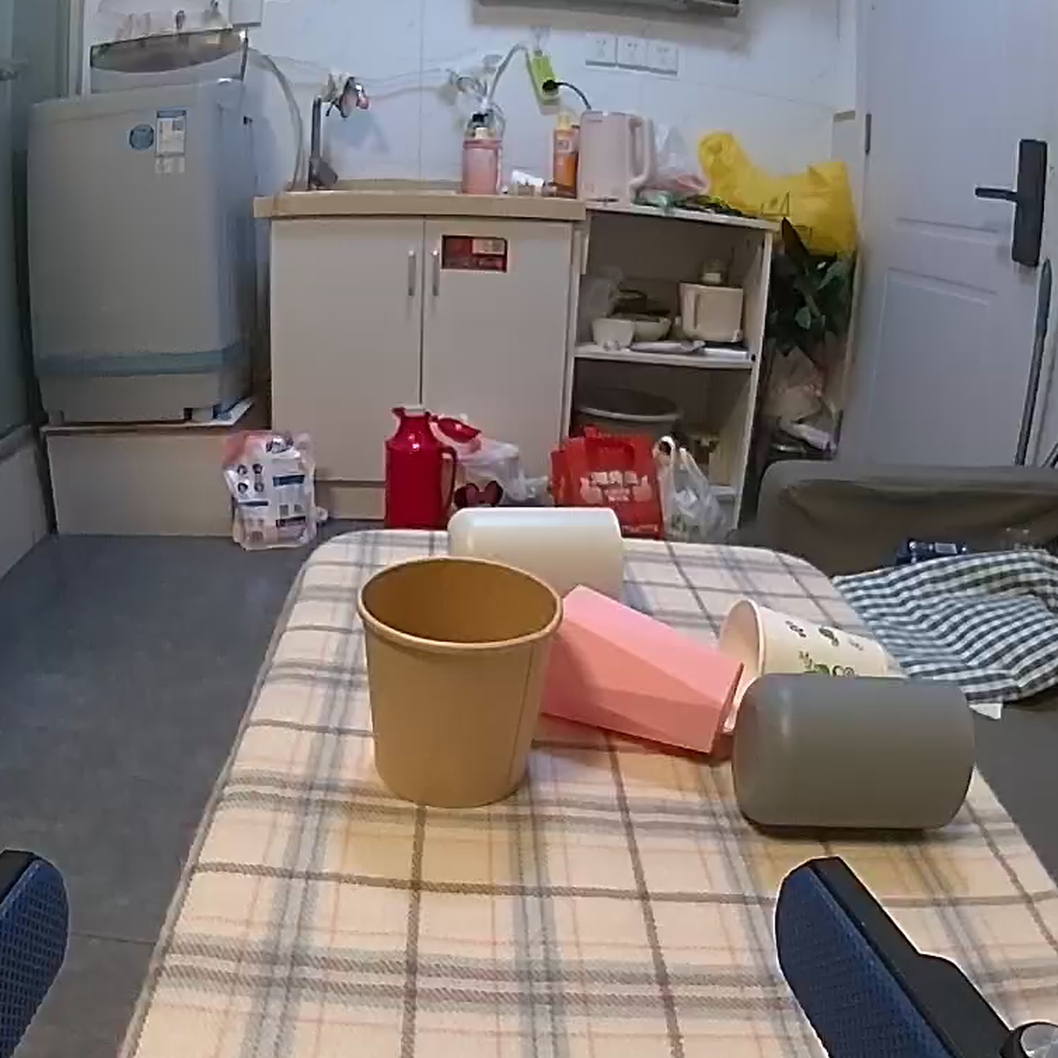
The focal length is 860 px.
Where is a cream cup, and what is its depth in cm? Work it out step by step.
Location: (537, 544)
Endpoints: (448, 547), (624, 555)
Size in pixels = √((624 − 448)² + (555 − 547)²) = 176 px
Actual size ≈ 10.5 cm
Distance = focal length × actual size / size in pixels = 860 × 10.5 / 176 = 51.3 cm
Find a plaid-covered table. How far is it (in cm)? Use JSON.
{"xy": [523, 1004], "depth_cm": 28.0}
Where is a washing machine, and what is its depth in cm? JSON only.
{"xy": [138, 261], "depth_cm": 173.7}
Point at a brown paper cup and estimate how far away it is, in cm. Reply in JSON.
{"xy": [456, 677], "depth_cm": 34.3}
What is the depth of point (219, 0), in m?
1.863
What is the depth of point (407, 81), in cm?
197.7
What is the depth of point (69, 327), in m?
1.810
